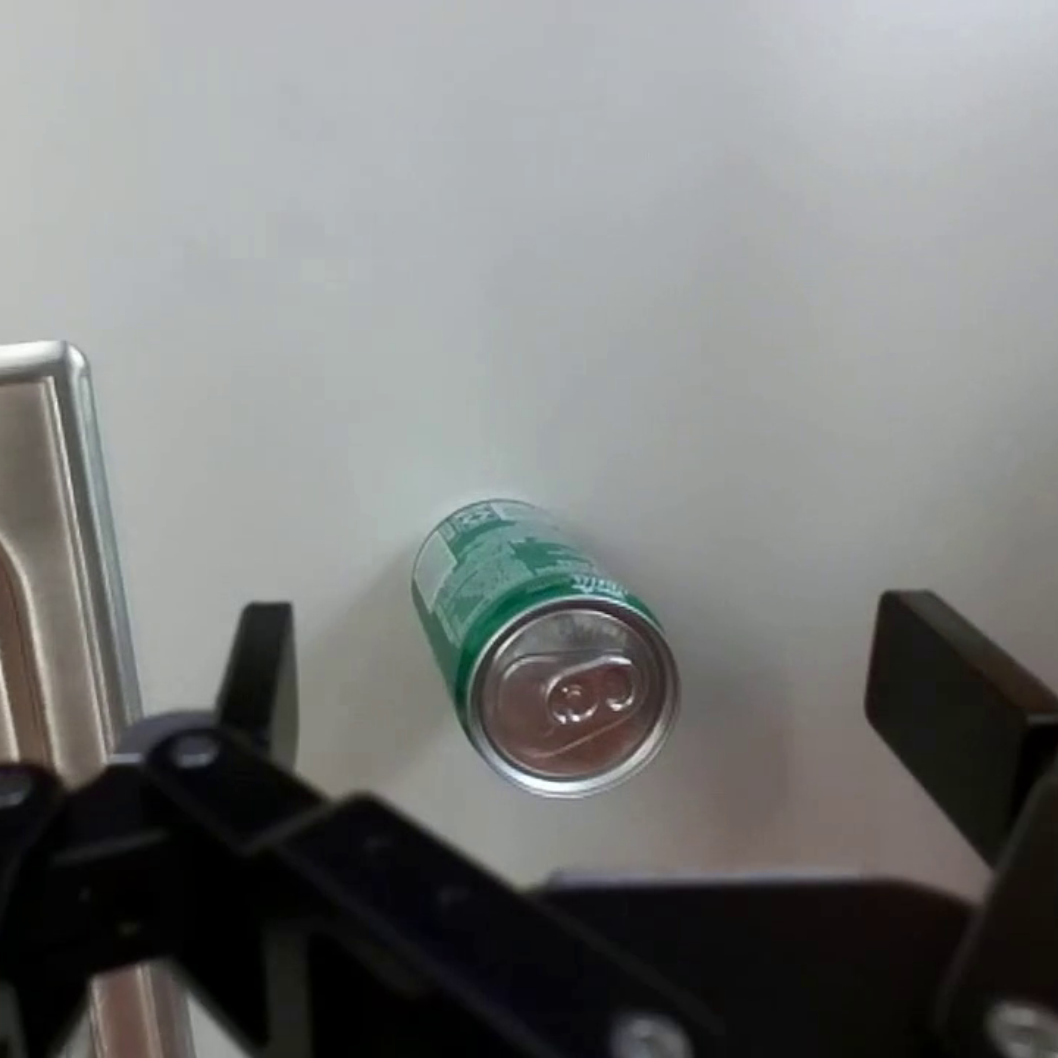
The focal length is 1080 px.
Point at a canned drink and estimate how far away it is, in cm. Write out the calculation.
Pixel: (557, 666)
Edges: (447, 682), (643, 604)
Span in pixels = sqrt((643 - 447)^2 + (682 - 604)^2) = 211 px
Actual span ≈ 5.3 cm
Distance = focal length * actual span / span in pixels = 1080 * 5.3 / 211 = 27.1 cm
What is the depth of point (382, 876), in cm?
8.9
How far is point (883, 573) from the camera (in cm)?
38.2
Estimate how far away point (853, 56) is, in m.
0.34
